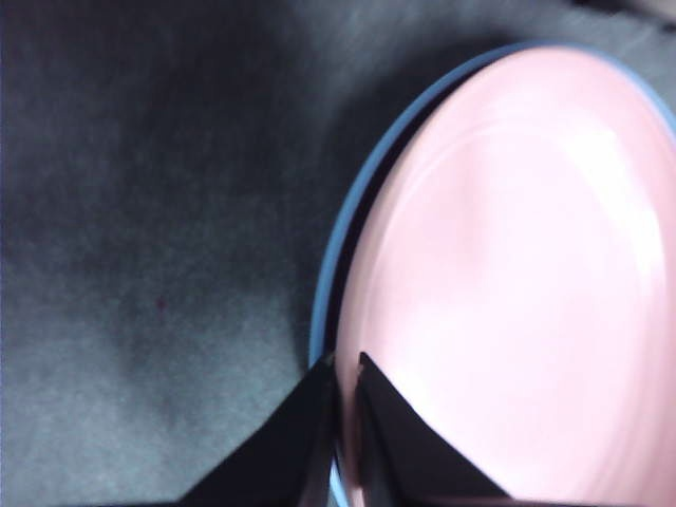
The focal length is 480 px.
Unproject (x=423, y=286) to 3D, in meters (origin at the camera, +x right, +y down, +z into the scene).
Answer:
(0.027, 0.011, 0.167)

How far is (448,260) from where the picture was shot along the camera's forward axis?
0.173 m

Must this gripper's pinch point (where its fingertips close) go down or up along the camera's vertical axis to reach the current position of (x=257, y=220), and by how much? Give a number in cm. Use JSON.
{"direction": "up", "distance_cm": 4.0}

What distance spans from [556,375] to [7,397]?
0.621 feet

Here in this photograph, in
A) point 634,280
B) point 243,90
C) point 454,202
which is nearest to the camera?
point 243,90

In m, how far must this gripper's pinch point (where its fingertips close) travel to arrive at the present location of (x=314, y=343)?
0.024

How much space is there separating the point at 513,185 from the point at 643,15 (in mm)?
114

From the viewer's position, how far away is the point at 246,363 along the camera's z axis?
0.483 feet

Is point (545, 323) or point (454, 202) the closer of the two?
point (454, 202)

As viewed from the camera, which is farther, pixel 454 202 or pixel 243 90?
pixel 454 202

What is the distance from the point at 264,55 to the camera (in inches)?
5.76

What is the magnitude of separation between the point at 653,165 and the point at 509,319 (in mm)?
94

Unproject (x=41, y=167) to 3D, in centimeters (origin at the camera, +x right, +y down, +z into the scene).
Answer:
(-7.7, -2.2, 12.1)

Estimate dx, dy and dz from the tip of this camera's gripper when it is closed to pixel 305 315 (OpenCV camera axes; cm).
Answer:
(-1.4, -1.0, 3.2)

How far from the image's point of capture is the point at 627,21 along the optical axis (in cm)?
22.3

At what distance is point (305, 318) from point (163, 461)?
0.057m

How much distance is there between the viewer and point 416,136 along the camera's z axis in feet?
0.506

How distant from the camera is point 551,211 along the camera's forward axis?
198 mm

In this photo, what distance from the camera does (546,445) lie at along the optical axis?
0.640ft

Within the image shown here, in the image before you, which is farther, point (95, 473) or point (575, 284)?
point (575, 284)

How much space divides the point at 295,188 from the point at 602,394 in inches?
6.46

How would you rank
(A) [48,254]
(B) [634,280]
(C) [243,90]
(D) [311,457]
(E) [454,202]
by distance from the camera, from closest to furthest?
(D) [311,457] → (A) [48,254] → (C) [243,90] → (E) [454,202] → (B) [634,280]

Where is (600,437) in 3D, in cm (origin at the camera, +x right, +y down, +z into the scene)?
(11.0, 8.0, 20.9)

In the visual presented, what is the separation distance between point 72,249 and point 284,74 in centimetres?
7.9

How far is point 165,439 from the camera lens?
138mm

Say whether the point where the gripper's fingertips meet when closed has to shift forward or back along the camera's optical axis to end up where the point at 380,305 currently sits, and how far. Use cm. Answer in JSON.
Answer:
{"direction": "forward", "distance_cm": 3.3}

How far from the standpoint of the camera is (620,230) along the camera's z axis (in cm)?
21.5
